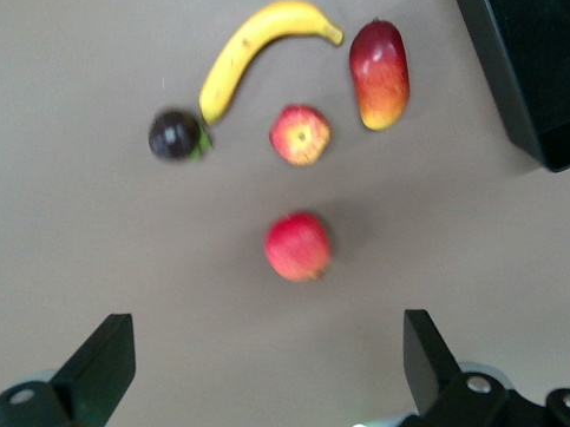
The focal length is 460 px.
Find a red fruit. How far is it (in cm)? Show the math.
Position in the image: (299, 249)
Edge pixels: (283, 217), (313, 279)
Span in the image = sqrt((313 - 283)**2 + (279 - 217)**2) = 69 px
Real span ~ 8.2 cm
Depth = focal length * real span / span in the image = 460 * 8.2 / 69 = 54.7 cm
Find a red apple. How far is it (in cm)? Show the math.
Position in the image: (301, 131)
Edge pixels: (284, 157), (316, 109)
Span in the image = sqrt((316 - 284)**2 + (157 - 109)**2) = 58 px
Real span ~ 6.5 cm
Depth = focal length * real span / span in the image = 460 * 6.5 / 58 = 51.6 cm
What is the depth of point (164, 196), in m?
0.58
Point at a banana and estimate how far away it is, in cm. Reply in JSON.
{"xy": [288, 17], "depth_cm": 49.9}
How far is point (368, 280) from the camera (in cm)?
60.3
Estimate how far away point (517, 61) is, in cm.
54.5
